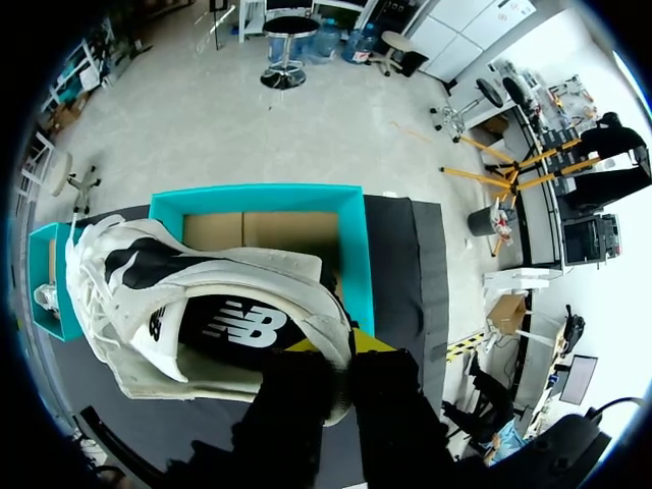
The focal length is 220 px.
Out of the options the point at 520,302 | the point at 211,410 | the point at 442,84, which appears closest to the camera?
the point at 211,410

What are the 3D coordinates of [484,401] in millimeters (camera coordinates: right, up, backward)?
(1542, -1640, -1492)

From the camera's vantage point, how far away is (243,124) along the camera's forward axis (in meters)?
1.173

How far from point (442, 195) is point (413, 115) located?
31.81 inches

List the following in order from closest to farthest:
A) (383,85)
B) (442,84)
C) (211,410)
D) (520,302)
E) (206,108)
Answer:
(211,410)
(206,108)
(520,302)
(383,85)
(442,84)

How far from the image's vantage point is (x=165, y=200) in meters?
0.268

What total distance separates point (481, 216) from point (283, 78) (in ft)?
6.414

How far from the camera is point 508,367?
69.74 inches

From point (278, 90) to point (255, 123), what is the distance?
15.88 inches

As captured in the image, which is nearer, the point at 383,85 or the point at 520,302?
the point at 520,302

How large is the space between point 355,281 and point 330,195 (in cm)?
16.4

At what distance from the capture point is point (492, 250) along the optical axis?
5.648ft

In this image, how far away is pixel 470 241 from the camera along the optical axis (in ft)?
5.307

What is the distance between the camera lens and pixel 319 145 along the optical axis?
1.311 metres

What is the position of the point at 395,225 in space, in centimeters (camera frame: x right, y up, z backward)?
(13.6, 6.4, -52.9)

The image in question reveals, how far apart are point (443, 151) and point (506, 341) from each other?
2175mm

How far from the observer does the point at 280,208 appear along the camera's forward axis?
416mm

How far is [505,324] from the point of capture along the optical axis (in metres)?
1.428

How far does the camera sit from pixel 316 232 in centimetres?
45.9

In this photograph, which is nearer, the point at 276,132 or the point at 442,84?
the point at 276,132

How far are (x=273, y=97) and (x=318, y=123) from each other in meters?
0.440

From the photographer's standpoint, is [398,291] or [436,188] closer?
[398,291]

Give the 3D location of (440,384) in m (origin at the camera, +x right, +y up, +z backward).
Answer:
(0.315, -0.429, -0.536)
